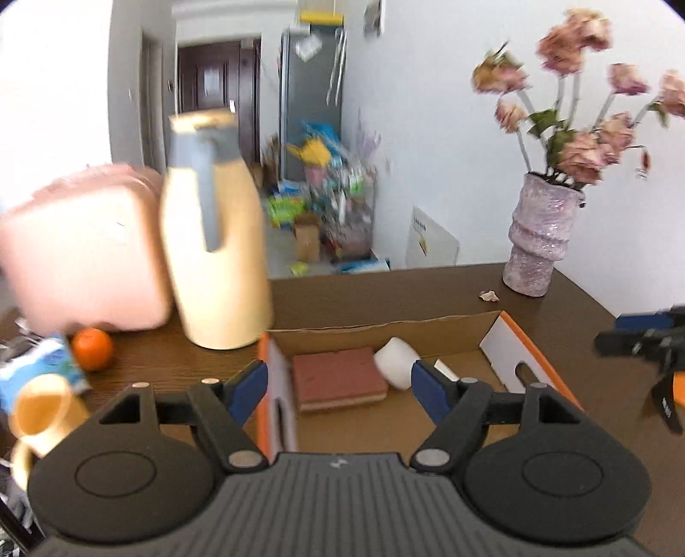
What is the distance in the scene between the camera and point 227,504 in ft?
0.142

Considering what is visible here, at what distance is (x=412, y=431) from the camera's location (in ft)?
1.081

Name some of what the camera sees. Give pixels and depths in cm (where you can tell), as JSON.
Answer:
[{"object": "yellow mug", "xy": [40, 411]}, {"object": "brown sponge block", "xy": [338, 377], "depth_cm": 35.9}, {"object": "blue carton", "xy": [40, 370]}]

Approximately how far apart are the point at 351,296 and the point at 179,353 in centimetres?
30.2

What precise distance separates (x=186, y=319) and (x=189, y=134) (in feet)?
0.832

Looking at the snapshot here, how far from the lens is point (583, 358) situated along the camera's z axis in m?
0.426

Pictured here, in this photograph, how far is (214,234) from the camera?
32.0 cm

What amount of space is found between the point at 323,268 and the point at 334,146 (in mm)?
951

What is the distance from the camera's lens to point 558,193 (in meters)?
0.465

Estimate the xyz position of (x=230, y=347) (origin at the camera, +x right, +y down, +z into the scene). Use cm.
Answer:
(-15.4, 8.6, 42.6)

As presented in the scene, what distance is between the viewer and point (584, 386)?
0.373 m

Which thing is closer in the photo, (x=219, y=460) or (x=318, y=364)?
(x=219, y=460)

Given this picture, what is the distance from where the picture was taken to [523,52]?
25.77 inches

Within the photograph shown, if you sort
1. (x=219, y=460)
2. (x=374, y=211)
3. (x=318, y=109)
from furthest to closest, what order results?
(x=318, y=109)
(x=374, y=211)
(x=219, y=460)

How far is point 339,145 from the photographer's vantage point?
226.9 centimetres

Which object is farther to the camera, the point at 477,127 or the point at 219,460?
the point at 477,127

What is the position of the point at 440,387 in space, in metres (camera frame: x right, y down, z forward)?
(0.035, 0.036, 0.106)

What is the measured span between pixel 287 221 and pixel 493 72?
2.426m
